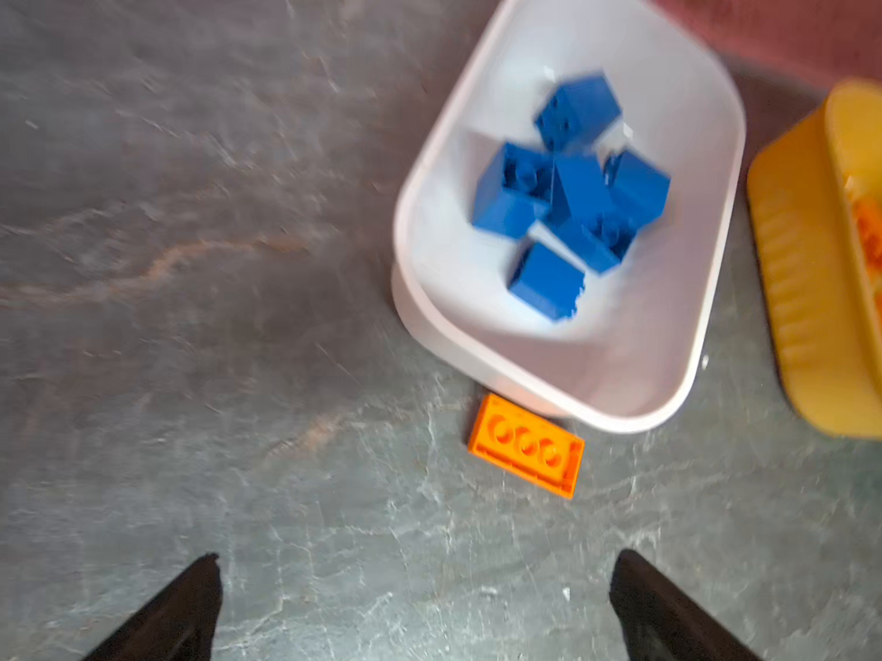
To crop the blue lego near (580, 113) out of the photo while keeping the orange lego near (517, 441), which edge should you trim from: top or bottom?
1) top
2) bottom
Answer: 1)
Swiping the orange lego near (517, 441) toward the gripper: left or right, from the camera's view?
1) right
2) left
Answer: 2)
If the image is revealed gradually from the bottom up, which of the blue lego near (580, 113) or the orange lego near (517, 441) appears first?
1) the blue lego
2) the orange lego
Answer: 2)
